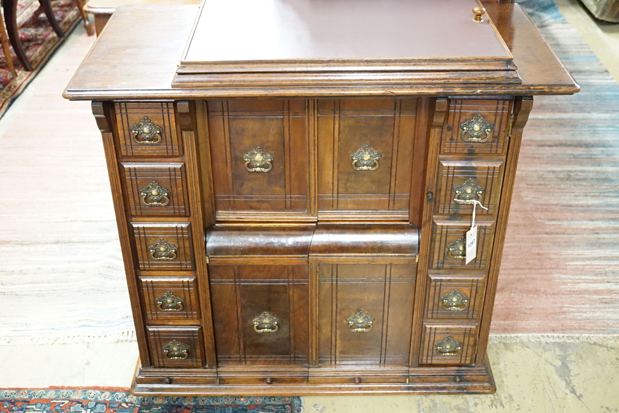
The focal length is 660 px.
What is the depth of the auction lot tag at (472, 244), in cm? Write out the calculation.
Endpoints: (471, 227), (470, 261)
Actual size ~ 9.5 cm
Size in pixels = sqrt((471 - 470)**2 + (261 - 227)**2) = 34 px
Depth = focal length * actual size / size in pixels = 660 * 9.5 / 34 = 184.4 cm
